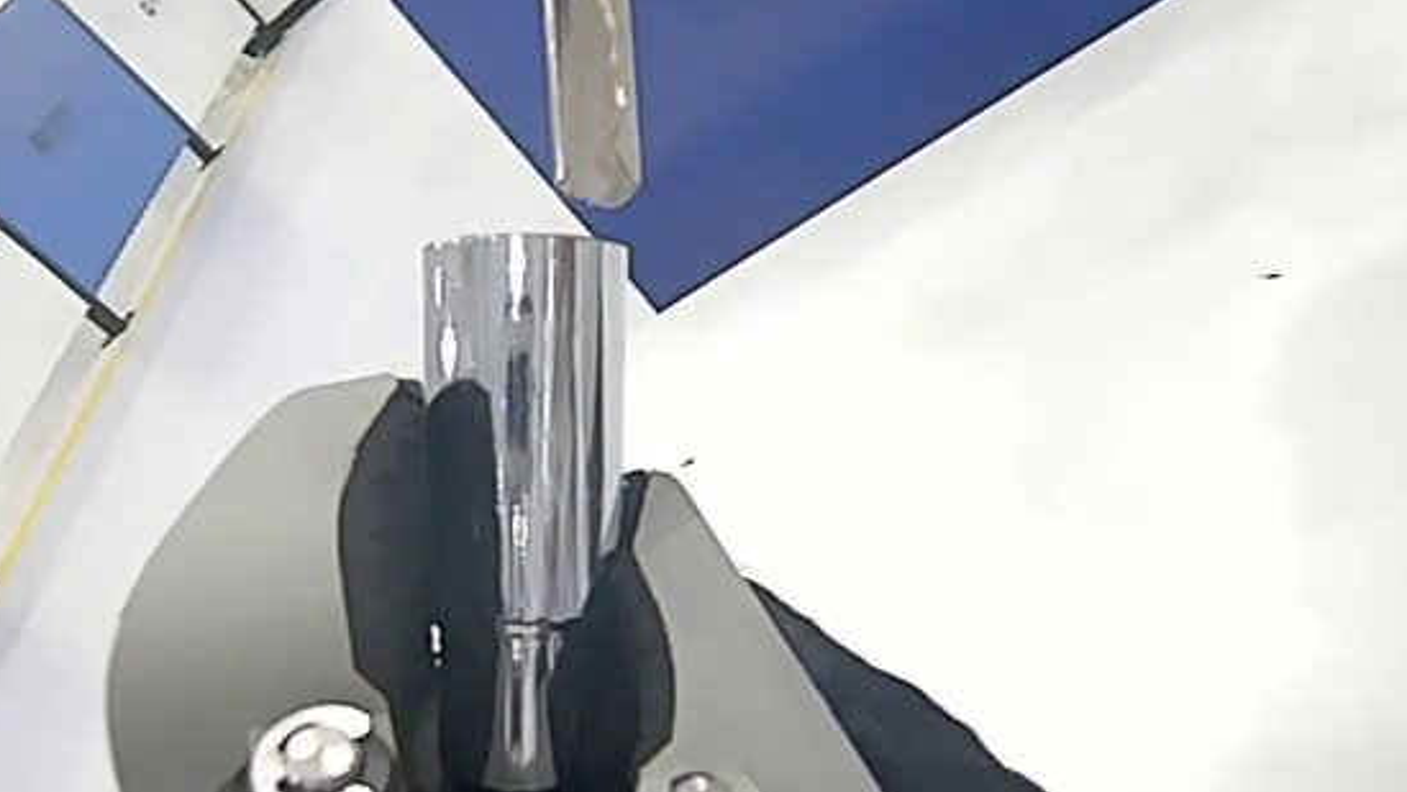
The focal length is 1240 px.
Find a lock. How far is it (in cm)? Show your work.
Position in the image: (518, 365)
Endpoints: (513, 785), (525, 234)
Size in the image = √((525 − 513)² + (785 − 234)²) = 551 px
Actual size ≈ 5.1 cm
Distance from the camera = focal length × actual size ÷ size in the image = 1240 × 5.1 ÷ 551 = 11.5 cm
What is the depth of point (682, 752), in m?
0.094
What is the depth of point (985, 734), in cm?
38.7
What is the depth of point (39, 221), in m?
4.438
